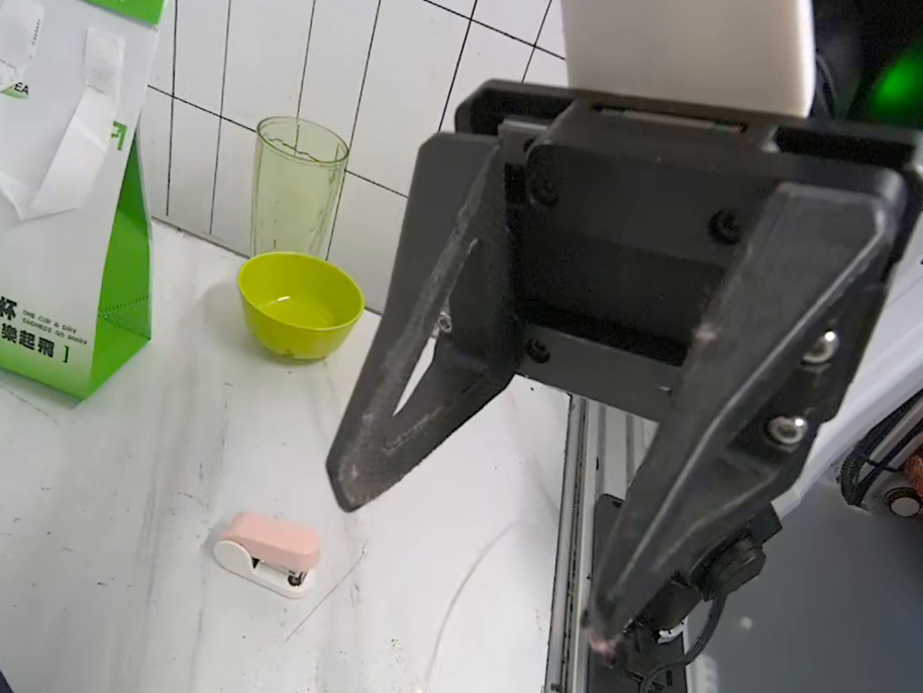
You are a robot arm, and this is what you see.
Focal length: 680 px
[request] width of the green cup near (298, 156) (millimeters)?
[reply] 80 mm wide.
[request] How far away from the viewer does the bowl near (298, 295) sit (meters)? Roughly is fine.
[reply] The bowl near (298, 295) sits about 0.65 m away.
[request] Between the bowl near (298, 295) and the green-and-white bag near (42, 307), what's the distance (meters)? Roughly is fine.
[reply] About 0.24 m apart.
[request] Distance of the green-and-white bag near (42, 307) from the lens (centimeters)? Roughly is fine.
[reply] The green-and-white bag near (42, 307) sits about 47 cm away.
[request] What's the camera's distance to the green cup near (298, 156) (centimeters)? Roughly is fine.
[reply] I'd estimate 60 cm.
